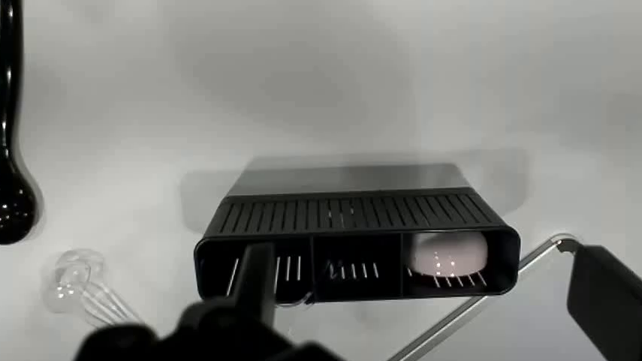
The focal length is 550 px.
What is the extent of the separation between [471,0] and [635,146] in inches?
8.48

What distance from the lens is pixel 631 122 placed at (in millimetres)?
524

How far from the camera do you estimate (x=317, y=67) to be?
0.50 metres

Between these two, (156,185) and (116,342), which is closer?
(116,342)

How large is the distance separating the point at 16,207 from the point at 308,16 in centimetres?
32.8

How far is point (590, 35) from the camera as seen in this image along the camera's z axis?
49.9cm

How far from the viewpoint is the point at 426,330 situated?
59.0 centimetres

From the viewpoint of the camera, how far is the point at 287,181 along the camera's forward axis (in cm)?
53.5

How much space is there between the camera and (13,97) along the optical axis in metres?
0.49

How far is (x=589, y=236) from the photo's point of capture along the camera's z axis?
0.56 meters

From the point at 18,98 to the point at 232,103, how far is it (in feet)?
0.63

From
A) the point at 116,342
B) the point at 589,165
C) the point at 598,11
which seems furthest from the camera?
the point at 589,165

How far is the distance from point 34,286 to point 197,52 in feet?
0.97

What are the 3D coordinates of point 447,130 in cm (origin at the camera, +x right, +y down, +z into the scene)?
(12.0, -4.7, 52.4)

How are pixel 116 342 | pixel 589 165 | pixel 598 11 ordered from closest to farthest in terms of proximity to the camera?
pixel 116 342, pixel 598 11, pixel 589 165

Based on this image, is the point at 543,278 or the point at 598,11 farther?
the point at 543,278

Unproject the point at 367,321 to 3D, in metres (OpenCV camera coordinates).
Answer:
(0.050, 0.152, 0.587)

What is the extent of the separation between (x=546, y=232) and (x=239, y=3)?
371mm

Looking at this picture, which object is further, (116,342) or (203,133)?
(203,133)

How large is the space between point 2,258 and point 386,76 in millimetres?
419

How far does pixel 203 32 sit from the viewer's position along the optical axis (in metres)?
0.49

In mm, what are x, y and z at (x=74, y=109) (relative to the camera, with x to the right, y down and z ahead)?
(-226, -65, 506)

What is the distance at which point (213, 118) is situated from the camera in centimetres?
51.4
